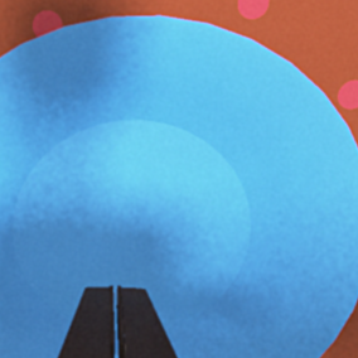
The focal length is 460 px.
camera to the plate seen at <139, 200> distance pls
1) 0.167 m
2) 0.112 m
1) 0.167 m
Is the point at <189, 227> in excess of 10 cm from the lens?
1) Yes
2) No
1) Yes
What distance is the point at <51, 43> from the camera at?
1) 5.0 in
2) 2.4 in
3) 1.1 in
1) 5.0 in
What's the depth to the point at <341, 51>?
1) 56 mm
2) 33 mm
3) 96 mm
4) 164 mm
4) 164 mm
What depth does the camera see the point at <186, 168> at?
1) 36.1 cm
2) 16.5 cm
2) 16.5 cm
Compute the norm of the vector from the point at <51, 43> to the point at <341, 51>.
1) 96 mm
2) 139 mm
1) 96 mm
